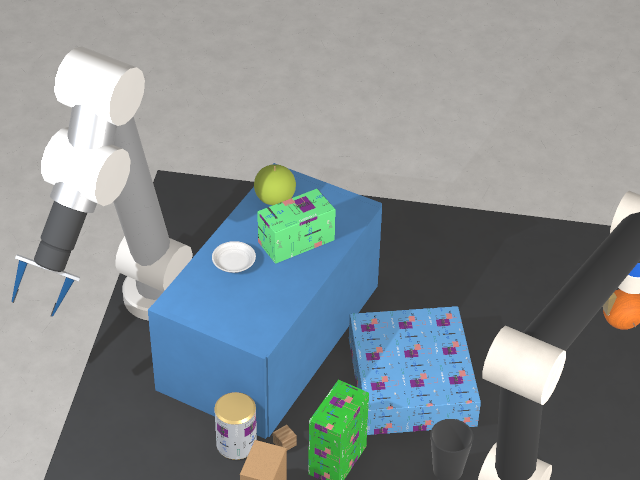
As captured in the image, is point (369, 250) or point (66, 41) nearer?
point (369, 250)

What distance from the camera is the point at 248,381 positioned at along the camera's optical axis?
2.727 metres

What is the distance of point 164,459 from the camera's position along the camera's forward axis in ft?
9.121

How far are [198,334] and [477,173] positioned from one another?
2189 mm

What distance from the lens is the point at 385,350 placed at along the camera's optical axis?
288.1 cm

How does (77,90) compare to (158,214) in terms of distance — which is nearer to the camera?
(77,90)

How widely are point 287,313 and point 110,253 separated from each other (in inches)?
71.85

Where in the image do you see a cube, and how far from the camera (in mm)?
(285,437), 2780 mm

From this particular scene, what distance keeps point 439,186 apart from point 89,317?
3.816 ft

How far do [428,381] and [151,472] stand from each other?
1.755ft

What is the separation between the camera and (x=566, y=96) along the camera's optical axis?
5028 millimetres

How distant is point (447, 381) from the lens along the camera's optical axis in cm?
282.8

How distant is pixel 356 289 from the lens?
9.787 feet

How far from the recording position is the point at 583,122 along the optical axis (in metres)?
4.934

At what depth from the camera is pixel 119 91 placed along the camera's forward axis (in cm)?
252.7

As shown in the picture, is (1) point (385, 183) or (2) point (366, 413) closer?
(2) point (366, 413)

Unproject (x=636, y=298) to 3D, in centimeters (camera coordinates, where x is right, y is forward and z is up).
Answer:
(60.8, 292.9, -11.2)

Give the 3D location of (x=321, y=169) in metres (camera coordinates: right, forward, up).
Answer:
(0.005, 4.753, 0.220)
